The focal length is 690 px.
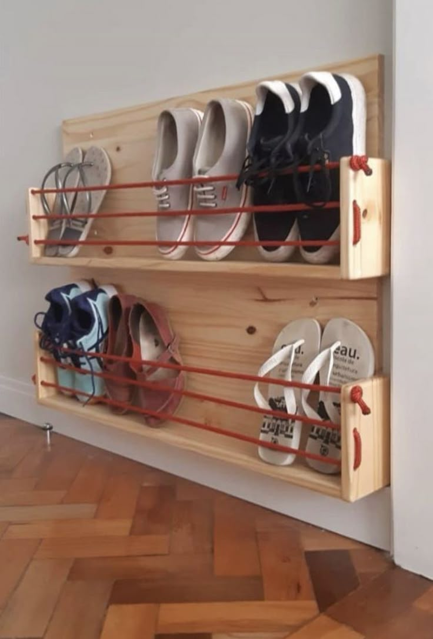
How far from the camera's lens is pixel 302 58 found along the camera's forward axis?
1217mm

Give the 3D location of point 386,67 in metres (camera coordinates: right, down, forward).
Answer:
(0.27, -0.40, 1.11)

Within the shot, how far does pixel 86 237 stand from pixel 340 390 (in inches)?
31.0

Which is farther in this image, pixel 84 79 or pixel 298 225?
pixel 84 79

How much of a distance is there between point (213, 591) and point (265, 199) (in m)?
0.65

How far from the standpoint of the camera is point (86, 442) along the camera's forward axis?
1.77 meters

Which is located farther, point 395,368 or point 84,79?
point 84,79

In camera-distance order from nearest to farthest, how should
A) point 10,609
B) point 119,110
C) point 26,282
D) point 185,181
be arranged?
point 10,609, point 185,181, point 119,110, point 26,282

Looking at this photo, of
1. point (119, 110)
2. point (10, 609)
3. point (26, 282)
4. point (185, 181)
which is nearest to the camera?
point (10, 609)

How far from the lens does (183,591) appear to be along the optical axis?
108 cm

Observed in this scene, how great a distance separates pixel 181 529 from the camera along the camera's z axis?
4.18ft

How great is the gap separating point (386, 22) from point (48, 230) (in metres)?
0.90

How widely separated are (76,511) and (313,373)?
57 centimetres

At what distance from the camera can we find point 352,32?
115 centimetres

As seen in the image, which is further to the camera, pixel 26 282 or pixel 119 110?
pixel 26 282

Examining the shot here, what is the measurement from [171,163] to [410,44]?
52cm

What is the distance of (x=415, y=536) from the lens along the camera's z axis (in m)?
1.11

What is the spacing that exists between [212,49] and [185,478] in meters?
0.90

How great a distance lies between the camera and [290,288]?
1.27 m

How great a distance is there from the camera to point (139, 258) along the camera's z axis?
149 centimetres

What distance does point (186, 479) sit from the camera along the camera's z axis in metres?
1.51

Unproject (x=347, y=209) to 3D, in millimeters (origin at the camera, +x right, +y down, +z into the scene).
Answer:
(193, -162, 1014)

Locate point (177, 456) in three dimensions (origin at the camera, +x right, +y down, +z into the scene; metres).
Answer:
(-0.09, 0.30, 1.53)
